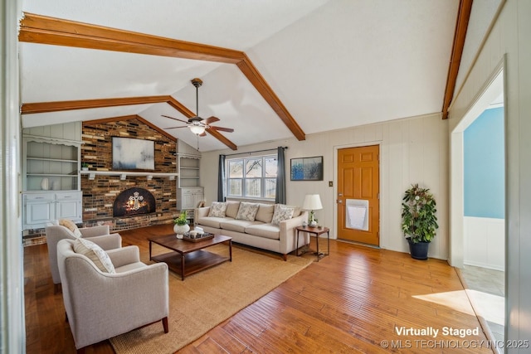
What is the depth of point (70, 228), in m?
2.94
